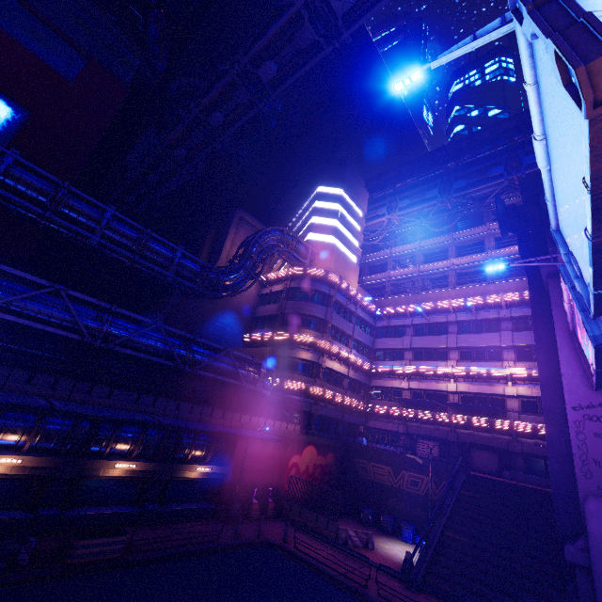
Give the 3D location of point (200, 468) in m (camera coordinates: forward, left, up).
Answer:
(19.67, 6.55, -10.97)

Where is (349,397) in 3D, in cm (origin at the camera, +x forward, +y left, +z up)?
(3284, -529, -1052)

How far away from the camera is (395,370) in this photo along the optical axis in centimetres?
3519

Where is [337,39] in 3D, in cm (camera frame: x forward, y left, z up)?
(1437, -173, 1250)

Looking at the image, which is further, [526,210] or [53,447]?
[526,210]

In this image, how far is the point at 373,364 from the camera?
3788cm

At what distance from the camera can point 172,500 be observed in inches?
742

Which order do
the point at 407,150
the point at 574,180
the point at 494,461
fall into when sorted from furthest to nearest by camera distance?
1. the point at 407,150
2. the point at 494,461
3. the point at 574,180

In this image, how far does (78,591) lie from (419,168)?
172 ft

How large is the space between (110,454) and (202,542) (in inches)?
293

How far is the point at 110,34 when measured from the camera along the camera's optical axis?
31.0 meters

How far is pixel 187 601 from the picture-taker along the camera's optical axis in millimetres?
11414

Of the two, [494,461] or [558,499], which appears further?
[494,461]

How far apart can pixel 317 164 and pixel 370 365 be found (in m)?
48.7

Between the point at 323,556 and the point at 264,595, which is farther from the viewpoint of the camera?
the point at 323,556

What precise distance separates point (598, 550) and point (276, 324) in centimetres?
2579

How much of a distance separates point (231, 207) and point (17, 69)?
131 feet

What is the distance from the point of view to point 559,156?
6.12 m

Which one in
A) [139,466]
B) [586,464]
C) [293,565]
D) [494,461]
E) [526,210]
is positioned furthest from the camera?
[494,461]

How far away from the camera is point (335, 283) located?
34156mm

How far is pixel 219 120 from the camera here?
1961cm

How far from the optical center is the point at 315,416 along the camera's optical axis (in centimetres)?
2864

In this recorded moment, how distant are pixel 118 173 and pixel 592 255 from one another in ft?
172
